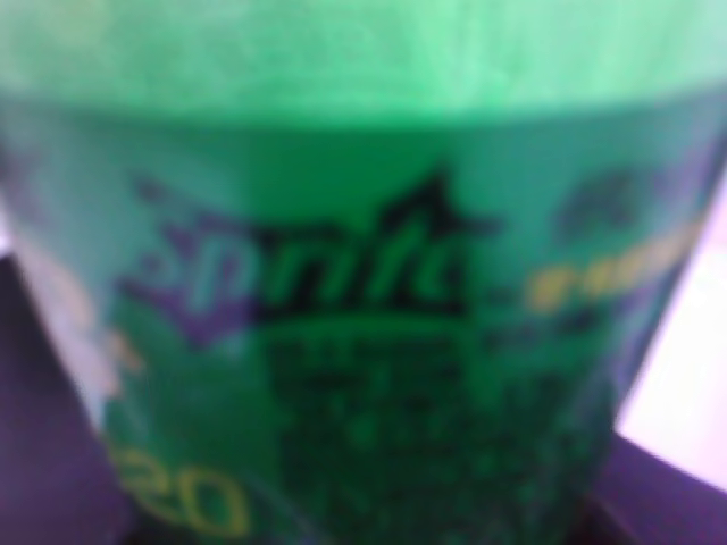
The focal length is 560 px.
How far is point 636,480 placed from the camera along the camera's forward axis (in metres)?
0.066

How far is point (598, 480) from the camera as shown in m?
0.067

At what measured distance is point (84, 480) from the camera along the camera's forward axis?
0.222ft

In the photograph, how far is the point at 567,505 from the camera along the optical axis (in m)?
0.063

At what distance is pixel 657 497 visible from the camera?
0.063 m

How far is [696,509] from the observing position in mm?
60

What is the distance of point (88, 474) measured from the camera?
0.228 feet
